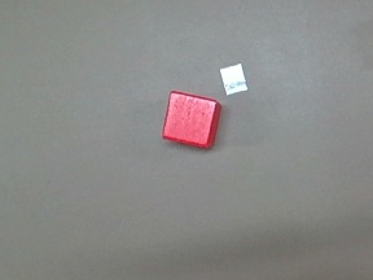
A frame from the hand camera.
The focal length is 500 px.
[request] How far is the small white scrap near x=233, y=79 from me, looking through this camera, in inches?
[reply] approx. 22.0 in
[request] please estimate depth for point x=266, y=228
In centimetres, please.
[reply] approx. 55.4 cm
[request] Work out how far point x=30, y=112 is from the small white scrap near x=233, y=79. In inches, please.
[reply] approx. 9.0 in
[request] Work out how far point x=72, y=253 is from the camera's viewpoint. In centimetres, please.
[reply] approx. 58.5 cm
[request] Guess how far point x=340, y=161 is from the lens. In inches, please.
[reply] approx. 21.3 in
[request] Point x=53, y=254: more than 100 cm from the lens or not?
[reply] no
